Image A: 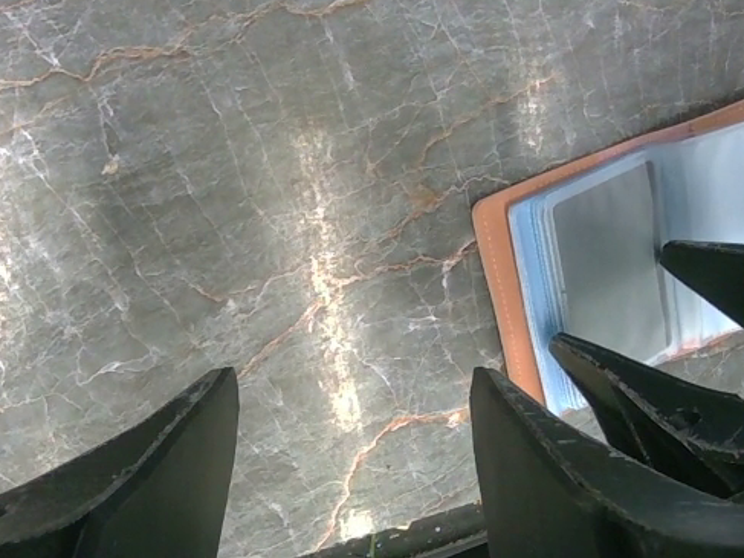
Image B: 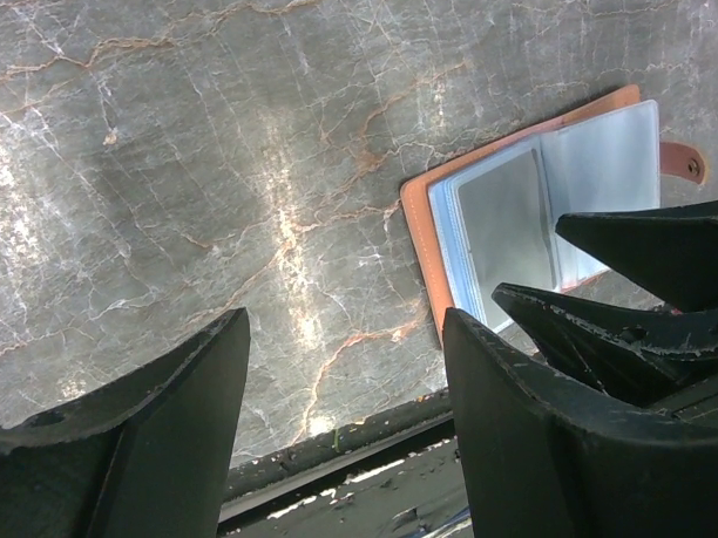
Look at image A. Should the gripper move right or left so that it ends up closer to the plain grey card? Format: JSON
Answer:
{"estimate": "right"}
